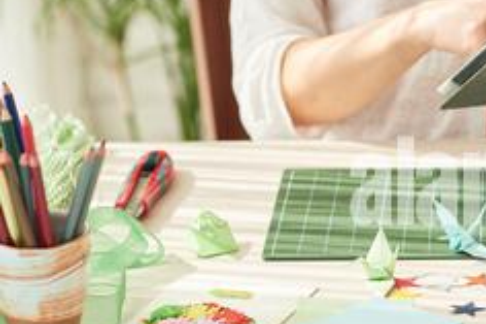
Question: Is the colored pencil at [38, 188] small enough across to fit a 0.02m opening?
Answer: Yes.

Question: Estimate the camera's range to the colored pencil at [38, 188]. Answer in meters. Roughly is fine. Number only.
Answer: 1.3

